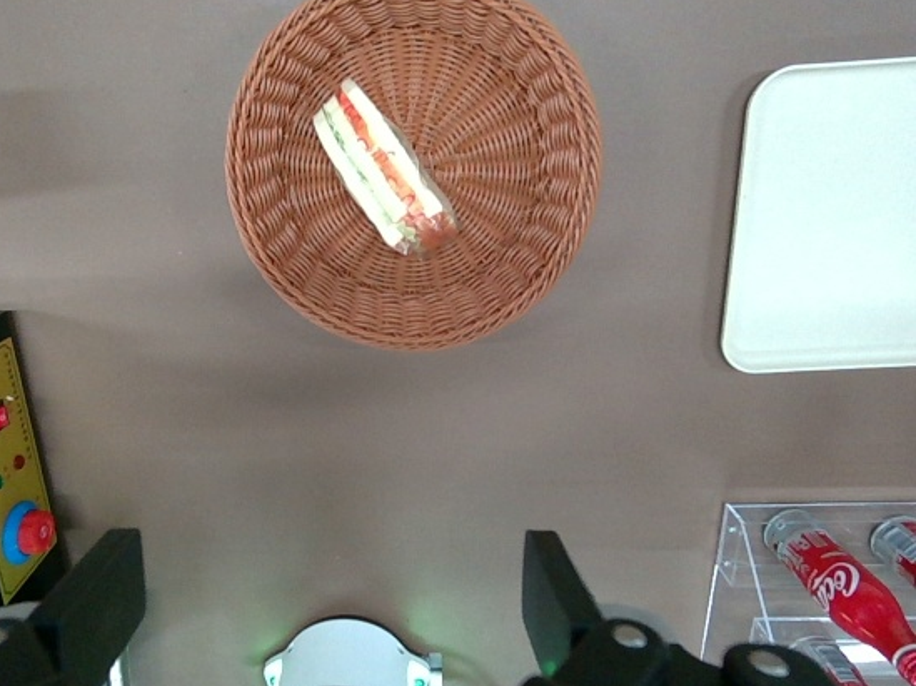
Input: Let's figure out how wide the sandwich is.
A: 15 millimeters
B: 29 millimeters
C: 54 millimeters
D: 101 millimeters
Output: C: 54 millimeters
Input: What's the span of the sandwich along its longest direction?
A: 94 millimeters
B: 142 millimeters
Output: B: 142 millimeters
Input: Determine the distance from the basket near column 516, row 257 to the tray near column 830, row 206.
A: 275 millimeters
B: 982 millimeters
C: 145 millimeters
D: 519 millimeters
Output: A: 275 millimeters
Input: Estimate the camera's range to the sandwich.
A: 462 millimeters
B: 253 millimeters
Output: A: 462 millimeters
